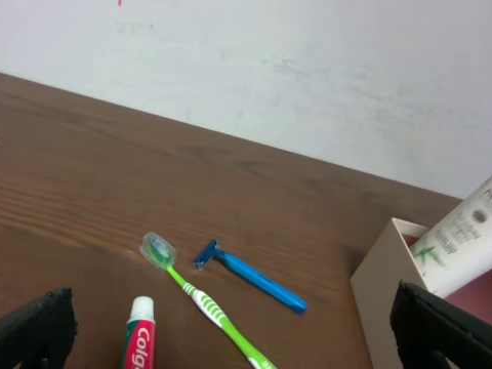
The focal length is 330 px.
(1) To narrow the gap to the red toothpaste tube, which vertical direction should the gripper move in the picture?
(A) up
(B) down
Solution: (B) down
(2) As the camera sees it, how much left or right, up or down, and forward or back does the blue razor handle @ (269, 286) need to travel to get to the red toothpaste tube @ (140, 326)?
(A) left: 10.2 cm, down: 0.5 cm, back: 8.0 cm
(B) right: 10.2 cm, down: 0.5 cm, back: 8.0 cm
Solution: (A) left: 10.2 cm, down: 0.5 cm, back: 8.0 cm
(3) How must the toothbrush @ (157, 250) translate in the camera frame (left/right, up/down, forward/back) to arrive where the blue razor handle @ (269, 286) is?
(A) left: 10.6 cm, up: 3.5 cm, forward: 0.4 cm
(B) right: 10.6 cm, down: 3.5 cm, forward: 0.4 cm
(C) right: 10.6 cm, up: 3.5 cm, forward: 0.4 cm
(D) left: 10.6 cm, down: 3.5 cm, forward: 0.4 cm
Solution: (B) right: 10.6 cm, down: 3.5 cm, forward: 0.4 cm
